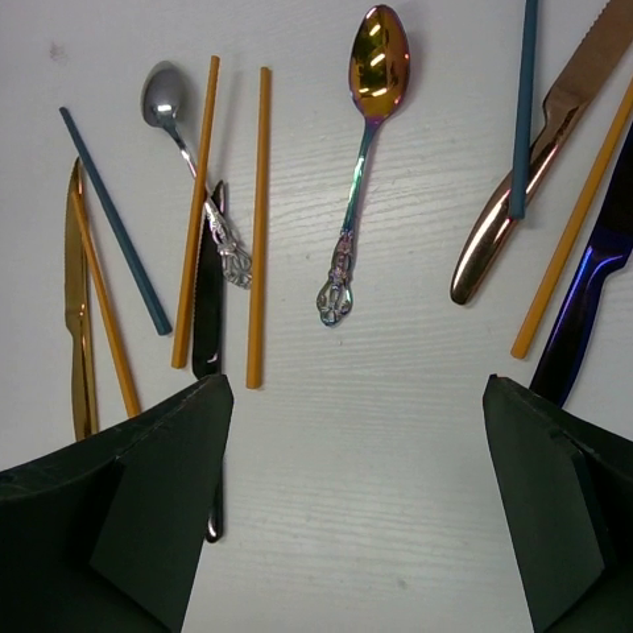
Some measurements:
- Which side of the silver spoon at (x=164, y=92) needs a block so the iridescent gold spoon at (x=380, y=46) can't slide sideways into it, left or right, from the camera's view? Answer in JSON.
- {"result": "right"}
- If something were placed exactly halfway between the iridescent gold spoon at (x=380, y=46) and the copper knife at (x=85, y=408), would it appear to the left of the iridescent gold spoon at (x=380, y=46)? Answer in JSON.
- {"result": "yes"}
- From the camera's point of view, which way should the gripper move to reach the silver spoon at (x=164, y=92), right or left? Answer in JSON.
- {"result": "left"}
